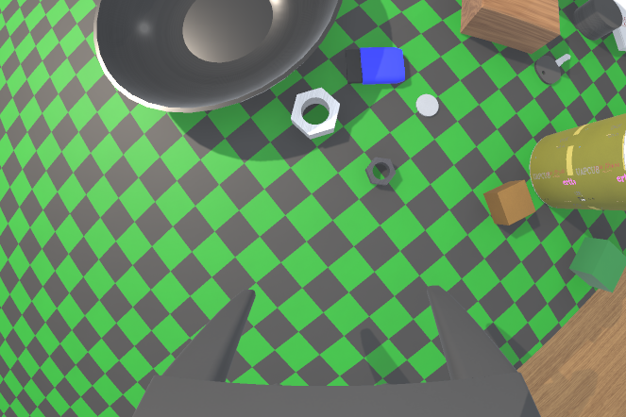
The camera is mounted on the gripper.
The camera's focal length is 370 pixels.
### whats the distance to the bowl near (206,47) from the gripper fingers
approximately 22.4 centimetres

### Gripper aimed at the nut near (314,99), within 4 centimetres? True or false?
false

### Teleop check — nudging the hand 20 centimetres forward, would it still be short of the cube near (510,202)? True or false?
false

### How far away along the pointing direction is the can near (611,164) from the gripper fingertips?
approximately 3.5 centimetres

